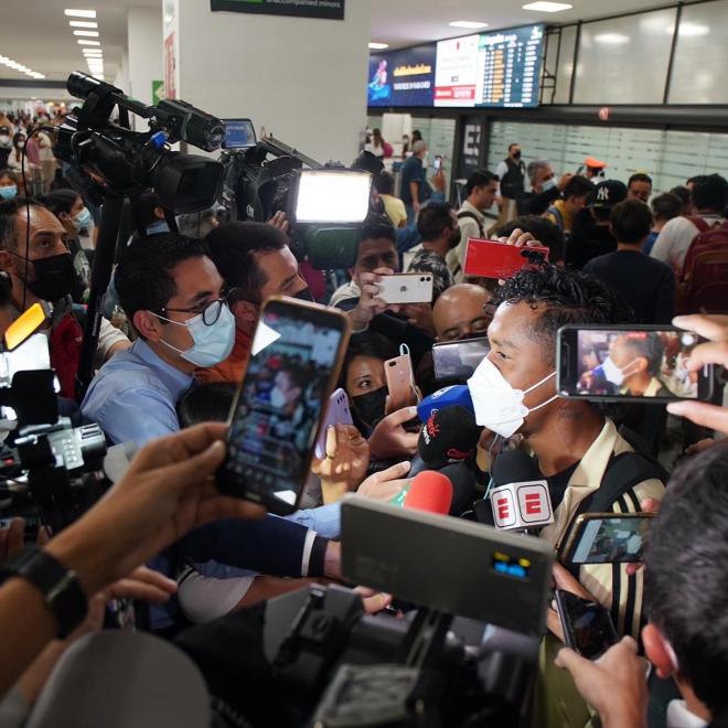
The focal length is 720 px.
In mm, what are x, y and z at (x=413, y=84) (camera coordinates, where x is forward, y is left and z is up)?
(11773, -801, 4565)

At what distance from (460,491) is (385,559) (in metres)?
1.03

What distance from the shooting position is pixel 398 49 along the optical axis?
39.7ft

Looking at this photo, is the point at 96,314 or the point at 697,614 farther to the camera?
the point at 96,314

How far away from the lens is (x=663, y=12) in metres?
6.89

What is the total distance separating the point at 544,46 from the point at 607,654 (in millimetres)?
8766

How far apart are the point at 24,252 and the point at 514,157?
6.65 meters

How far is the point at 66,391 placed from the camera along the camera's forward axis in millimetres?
2514

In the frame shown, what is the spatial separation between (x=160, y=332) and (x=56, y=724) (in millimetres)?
1582

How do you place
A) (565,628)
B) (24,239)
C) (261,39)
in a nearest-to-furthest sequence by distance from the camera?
(565,628), (24,239), (261,39)

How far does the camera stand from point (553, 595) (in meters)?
1.25

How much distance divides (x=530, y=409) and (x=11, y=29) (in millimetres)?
11651

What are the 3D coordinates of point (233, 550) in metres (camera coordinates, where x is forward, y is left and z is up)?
(1.42, 0.26, -0.37)

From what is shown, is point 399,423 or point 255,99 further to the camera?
point 255,99

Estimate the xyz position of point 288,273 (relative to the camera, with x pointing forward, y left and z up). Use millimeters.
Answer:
(2541, 266, 321)

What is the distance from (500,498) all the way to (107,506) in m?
0.89

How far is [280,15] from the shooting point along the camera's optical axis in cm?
395

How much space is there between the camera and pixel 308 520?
5.47 ft

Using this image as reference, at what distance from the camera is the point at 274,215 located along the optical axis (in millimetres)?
2889

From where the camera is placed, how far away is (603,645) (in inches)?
44.6

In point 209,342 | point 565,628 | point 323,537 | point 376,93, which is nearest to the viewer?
point 565,628

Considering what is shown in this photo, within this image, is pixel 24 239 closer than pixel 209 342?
No

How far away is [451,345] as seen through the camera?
2.05 m
